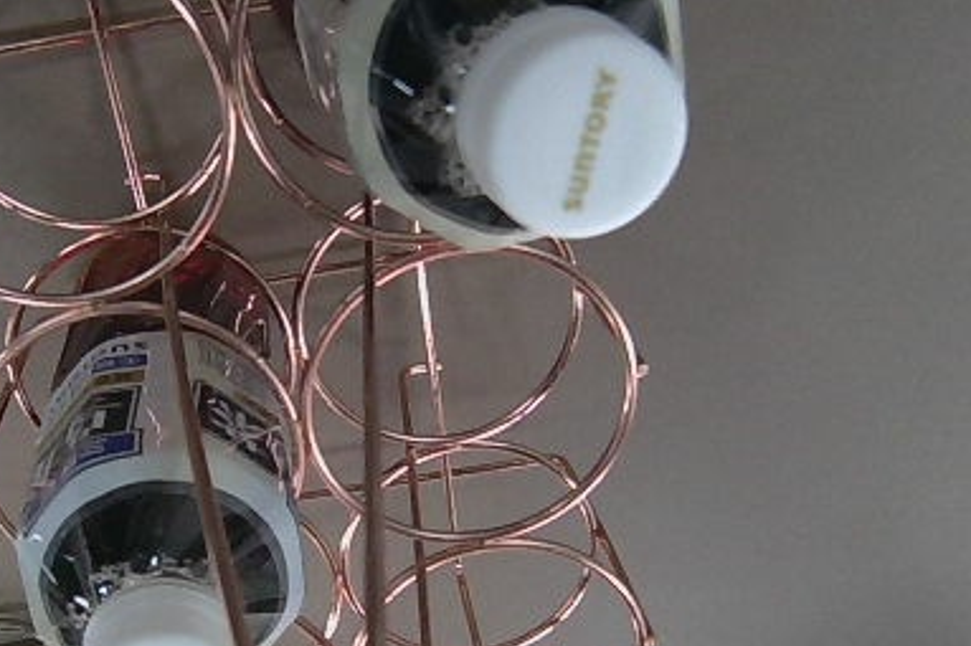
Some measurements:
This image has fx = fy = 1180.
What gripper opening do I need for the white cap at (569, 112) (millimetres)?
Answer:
The white cap at (569, 112): about 35 millimetres.
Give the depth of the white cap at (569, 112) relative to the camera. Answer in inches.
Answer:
6.8 inches.
